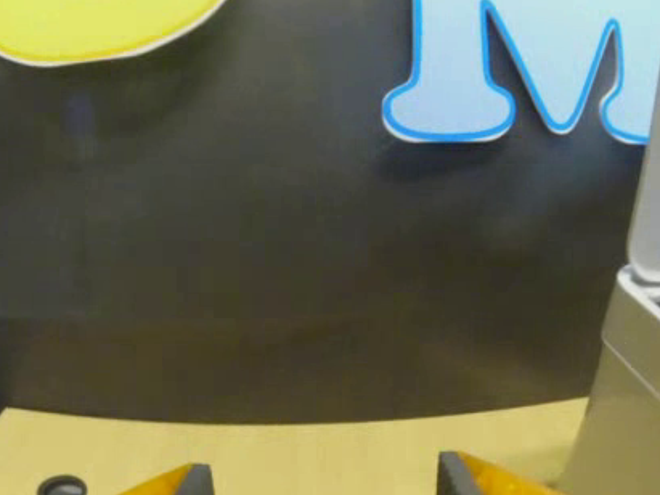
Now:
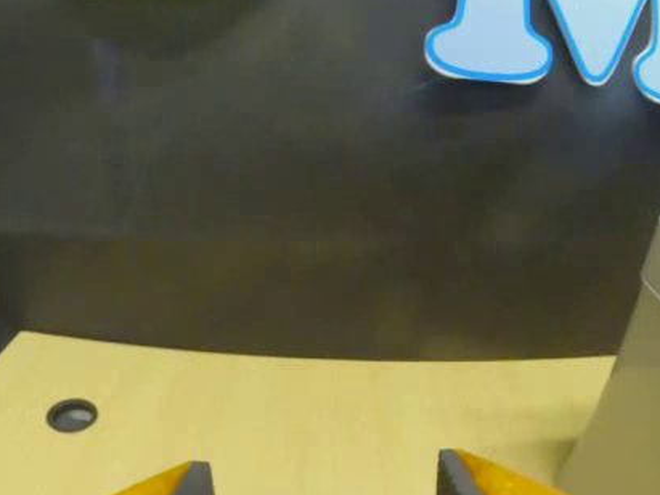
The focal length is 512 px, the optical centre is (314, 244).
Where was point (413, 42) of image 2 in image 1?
[371, 106]
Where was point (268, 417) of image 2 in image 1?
[257, 485]
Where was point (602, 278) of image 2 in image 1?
[583, 321]
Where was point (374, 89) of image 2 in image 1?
[338, 154]
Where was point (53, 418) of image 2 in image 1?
[45, 493]
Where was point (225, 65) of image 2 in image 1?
[182, 140]
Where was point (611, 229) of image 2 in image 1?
[587, 272]
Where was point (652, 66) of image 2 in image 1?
[619, 106]
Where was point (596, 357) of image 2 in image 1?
[575, 400]
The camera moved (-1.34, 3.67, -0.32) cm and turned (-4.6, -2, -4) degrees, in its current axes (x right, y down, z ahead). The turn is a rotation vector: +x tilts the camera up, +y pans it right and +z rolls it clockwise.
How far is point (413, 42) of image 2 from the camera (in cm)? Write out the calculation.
Same point in image 1: (371, 106)
Lens distortion: too large to triangulate
Depth by eye ≈ 42.9 cm
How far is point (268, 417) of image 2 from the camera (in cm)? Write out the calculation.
Same point in image 1: (257, 485)
Lens distortion: too large to triangulate
Depth by eye ≈ 50.0 cm
